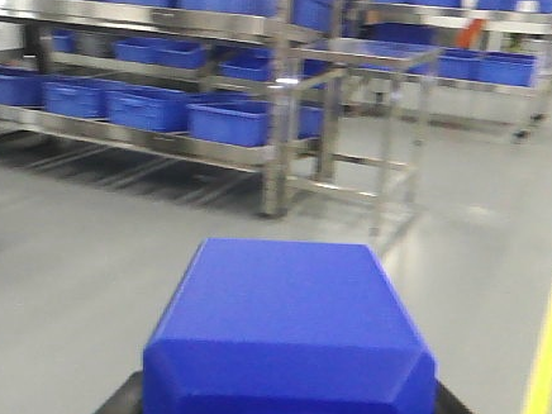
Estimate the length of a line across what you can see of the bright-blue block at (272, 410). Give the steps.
Real size ≈ 4.6 cm
Opposite edges: (143, 408), (432, 413)
Apparent size = √((432 - 143)² + (413 - 408)²) = 289 px
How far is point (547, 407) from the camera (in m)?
1.769
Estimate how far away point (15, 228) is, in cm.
277.1
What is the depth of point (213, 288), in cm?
12.8
